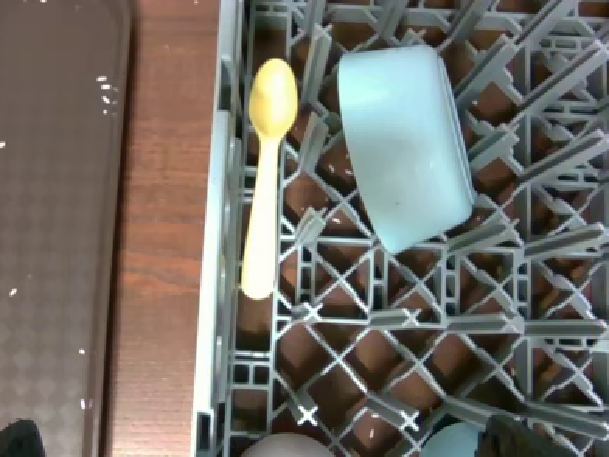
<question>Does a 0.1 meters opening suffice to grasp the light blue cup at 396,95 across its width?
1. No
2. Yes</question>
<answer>2</answer>
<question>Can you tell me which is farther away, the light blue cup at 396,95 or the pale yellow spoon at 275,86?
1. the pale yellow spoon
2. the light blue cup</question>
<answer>1</answer>
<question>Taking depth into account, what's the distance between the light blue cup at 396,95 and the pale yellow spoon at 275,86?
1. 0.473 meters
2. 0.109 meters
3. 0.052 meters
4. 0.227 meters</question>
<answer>2</answer>
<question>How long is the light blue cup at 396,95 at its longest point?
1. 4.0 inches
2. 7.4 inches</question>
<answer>1</answer>
